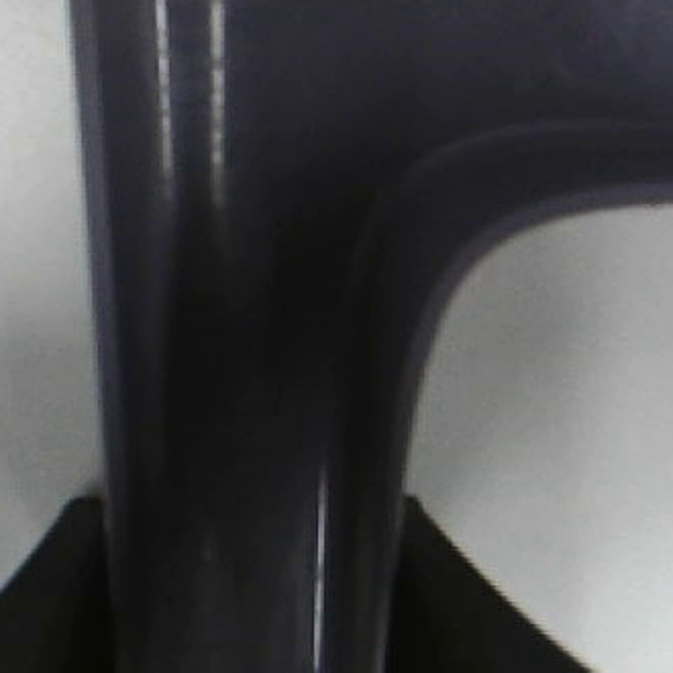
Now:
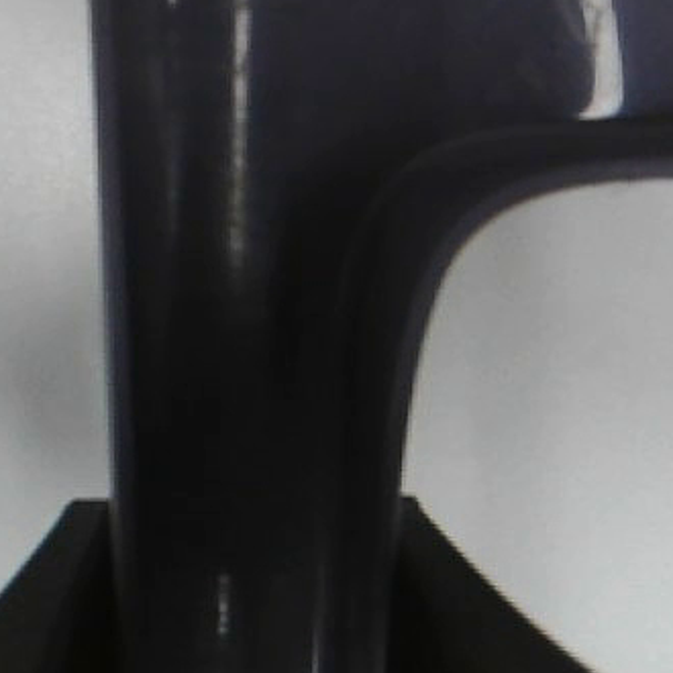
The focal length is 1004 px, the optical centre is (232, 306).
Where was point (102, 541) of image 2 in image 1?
on the gripper
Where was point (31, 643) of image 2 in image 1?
on the gripper
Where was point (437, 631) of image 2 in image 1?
on the gripper
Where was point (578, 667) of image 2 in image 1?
on the gripper
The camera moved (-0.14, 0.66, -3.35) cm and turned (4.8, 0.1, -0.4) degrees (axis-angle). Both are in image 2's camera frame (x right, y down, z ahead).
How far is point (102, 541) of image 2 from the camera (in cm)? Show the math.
In image 1: it moves with the camera, so can't triangulate
Estimated depth ≈ 10.6 cm
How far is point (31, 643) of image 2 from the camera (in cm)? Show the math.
In image 1: it moves with the camera, so can't triangulate
Estimated depth ≈ 8.6 cm
